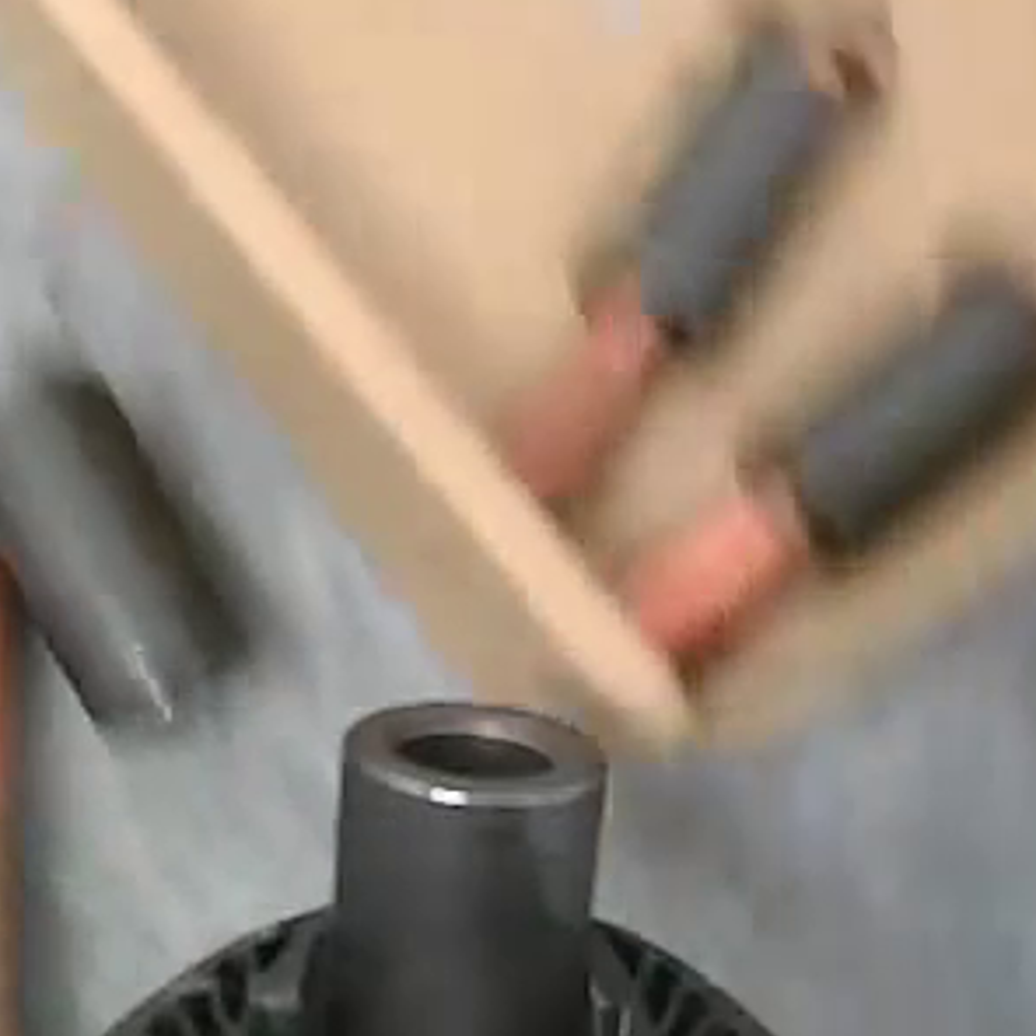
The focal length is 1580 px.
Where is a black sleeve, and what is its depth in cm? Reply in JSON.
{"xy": [460, 957], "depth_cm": 11.2}
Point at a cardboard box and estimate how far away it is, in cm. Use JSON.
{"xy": [281, 288], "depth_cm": 14.1}
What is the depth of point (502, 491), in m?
0.138
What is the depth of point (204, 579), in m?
0.163
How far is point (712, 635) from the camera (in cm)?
16.8
